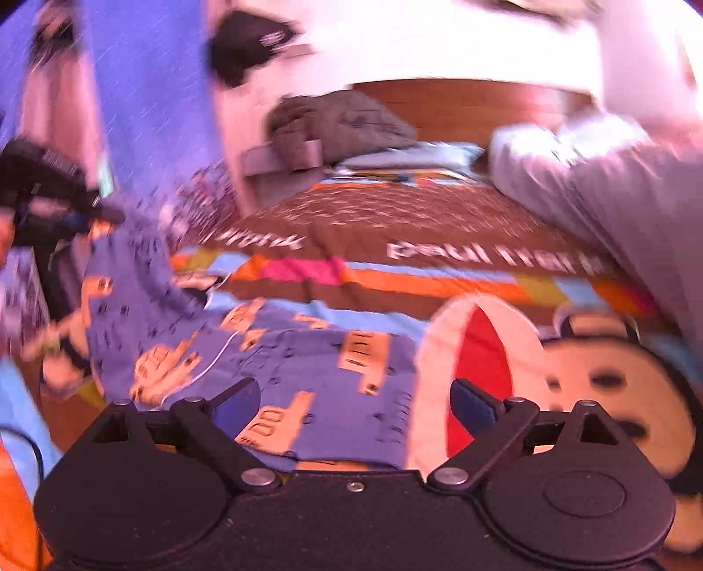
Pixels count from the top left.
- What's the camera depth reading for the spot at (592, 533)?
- In camera coordinates, the spot at (592, 533) has a depth of 0.033 metres.
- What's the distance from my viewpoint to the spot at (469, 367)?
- Relative to the camera, the spot at (469, 367) sits at a depth of 0.288 metres.
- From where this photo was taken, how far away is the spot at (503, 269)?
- The camera depth at the spot at (503, 269) is 0.474 metres.
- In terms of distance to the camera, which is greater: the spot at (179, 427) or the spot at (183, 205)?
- Ranking the spot at (179, 427) and the spot at (183, 205) by depth, the farther comes out as the spot at (183, 205).
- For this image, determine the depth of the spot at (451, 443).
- The distance from the camera to the spot at (451, 443) is 0.213 metres.
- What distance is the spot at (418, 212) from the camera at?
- From the viewpoint of this photo, the spot at (418, 212) is 0.817 metres away.
